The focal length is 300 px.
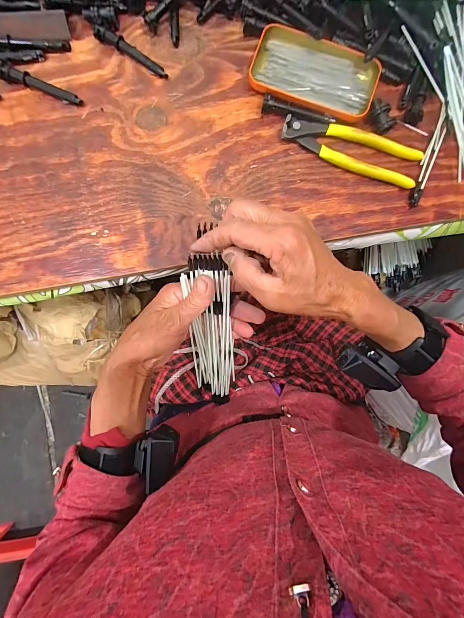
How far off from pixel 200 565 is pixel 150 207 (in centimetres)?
33.4

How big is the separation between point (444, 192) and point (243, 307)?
28.2 centimetres

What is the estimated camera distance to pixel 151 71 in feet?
1.19

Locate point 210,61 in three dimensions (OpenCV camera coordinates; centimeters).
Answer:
(-2.6, -29.9, 36.8)

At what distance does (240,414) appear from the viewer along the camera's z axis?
0.42 metres

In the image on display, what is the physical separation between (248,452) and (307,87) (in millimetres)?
402

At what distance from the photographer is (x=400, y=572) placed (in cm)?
15.9

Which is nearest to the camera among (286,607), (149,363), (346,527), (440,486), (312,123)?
(286,607)

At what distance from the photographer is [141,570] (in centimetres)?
17.3

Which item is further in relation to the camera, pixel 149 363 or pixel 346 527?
pixel 149 363

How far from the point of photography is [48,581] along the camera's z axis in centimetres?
24.5

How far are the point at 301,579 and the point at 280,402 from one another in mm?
287

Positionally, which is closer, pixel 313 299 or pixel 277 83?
pixel 313 299

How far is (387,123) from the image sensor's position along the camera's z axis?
0.35m

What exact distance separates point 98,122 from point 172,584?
43.9 cm

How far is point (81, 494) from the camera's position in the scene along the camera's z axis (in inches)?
11.96

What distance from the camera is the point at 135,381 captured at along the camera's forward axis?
32.2 centimetres

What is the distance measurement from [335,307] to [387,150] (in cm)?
23.8

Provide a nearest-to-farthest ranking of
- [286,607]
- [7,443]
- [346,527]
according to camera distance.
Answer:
1. [286,607]
2. [346,527]
3. [7,443]

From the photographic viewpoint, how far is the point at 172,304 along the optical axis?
30.7cm

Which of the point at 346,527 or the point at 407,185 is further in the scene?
the point at 407,185

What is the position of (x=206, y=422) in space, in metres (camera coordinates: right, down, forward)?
(-0.036, 0.160, 0.430)

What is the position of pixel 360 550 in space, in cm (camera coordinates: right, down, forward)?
(7.1, 13.4, 16.8)
